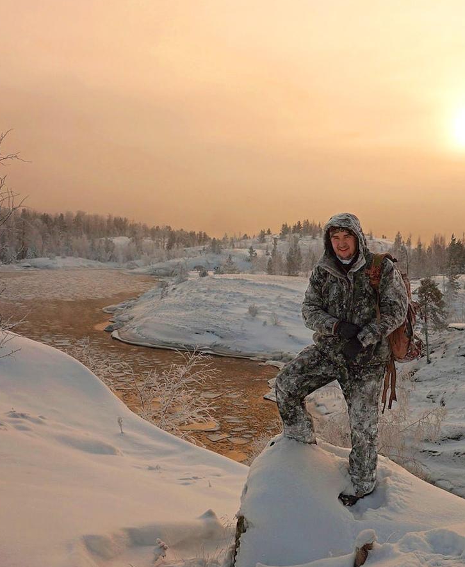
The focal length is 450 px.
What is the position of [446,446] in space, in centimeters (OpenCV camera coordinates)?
(506, 388, 1105)

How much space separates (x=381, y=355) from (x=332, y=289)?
0.62 meters

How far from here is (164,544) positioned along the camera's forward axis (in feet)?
10.5

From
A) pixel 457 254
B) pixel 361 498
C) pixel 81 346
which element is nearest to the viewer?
pixel 361 498

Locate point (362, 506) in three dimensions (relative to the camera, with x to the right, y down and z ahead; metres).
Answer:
(0.93, 1.61, 3.34)

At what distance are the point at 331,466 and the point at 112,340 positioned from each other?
21208 millimetres

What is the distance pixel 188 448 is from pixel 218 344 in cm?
1693

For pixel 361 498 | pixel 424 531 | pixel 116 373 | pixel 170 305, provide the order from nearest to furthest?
pixel 424 531
pixel 361 498
pixel 116 373
pixel 170 305

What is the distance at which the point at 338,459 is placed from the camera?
380 centimetres

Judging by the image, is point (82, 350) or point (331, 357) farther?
point (82, 350)

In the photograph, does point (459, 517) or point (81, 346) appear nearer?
point (459, 517)

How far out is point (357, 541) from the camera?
2.74 metres

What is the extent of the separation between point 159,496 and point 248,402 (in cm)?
1104

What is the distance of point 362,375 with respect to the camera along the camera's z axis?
11.7 ft

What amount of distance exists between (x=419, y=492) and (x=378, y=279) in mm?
1630

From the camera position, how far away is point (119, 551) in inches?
118

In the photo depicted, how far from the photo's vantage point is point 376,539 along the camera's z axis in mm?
2868

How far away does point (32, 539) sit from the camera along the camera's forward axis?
8.62 ft

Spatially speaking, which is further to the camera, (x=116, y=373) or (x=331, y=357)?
(x=116, y=373)

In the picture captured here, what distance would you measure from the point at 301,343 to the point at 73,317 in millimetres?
15269

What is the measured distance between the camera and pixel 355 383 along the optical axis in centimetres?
359

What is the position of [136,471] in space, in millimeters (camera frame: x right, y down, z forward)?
(-1138, 2222, 5328)

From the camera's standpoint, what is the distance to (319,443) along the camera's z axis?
4123mm
